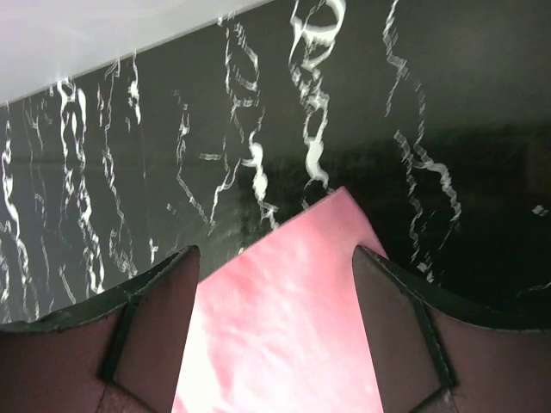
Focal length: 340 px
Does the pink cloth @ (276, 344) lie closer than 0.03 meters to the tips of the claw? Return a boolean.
false
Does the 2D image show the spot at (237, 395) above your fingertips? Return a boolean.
false
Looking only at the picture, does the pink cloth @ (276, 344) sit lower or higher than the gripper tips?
lower
